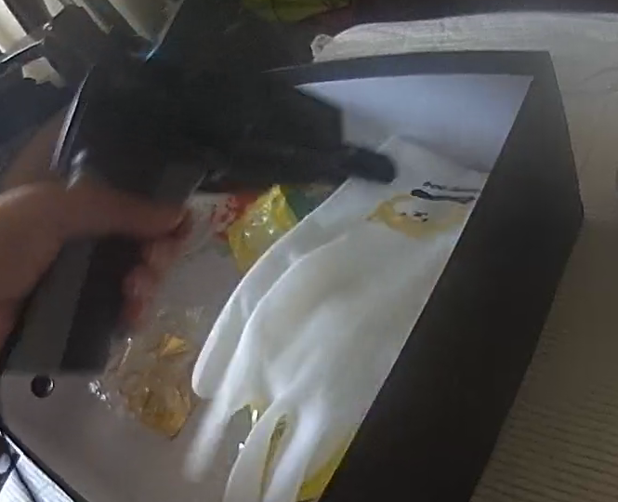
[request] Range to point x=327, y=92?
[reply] 35.6 cm
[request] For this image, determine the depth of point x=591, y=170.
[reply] 33.9 cm
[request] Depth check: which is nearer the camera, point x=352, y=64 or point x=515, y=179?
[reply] Point x=515, y=179
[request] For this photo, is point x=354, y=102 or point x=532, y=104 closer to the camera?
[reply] Point x=532, y=104
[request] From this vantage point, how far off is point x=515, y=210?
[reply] 22.6 cm
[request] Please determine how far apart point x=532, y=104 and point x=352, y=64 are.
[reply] 13.5 cm
